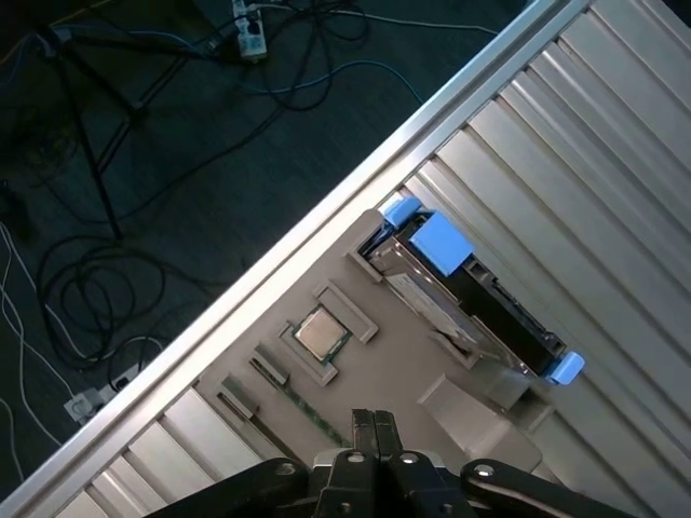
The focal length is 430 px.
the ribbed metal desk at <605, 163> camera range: 0.373 m.
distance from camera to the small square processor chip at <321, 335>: 0.340 m.
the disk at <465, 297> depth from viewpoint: 0.207 m.
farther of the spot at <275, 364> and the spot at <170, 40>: The spot at <170, 40>.
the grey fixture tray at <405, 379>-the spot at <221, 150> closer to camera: The grey fixture tray at <405, 379>.
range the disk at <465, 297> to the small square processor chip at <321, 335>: 0.158 m.
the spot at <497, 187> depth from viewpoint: 0.369 m.
